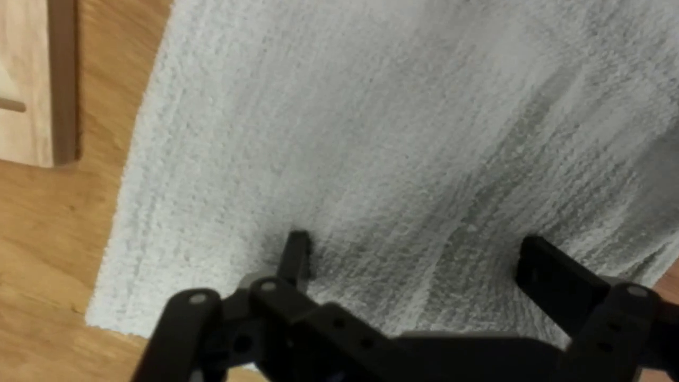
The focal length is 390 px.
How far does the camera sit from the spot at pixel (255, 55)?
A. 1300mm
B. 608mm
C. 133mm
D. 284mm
C
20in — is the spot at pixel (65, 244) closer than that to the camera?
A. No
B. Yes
B
